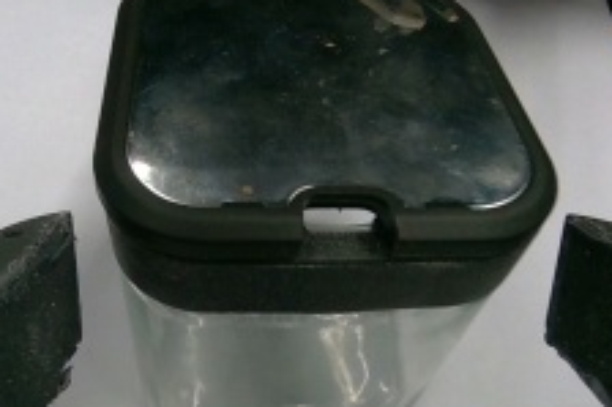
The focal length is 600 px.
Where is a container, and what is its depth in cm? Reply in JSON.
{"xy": [323, 173], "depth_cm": 9.2}
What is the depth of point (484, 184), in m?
0.09
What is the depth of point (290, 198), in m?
0.09
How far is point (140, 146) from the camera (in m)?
0.09
